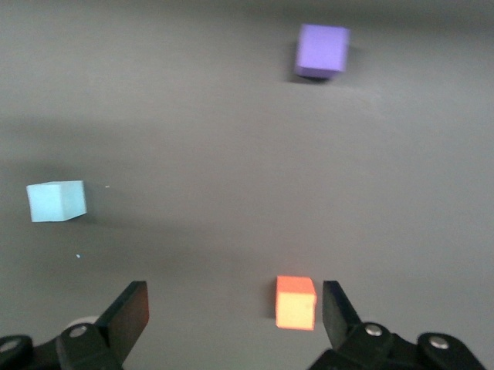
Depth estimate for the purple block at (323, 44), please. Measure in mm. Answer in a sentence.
The purple block at (323, 44) is at a depth of 431 mm.

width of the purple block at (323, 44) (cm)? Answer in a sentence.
Width-wise, the purple block at (323, 44) comes in at 7.2 cm.

